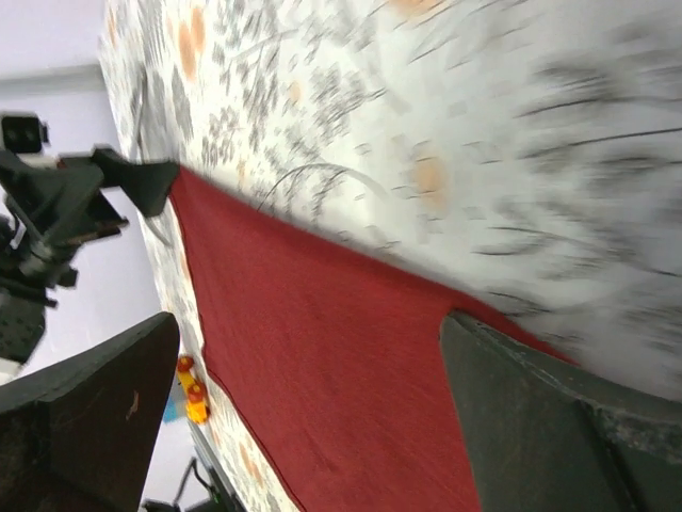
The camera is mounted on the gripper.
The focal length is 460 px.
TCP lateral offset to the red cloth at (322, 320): right: 0.6 cm
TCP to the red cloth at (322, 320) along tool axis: 4.8 cm
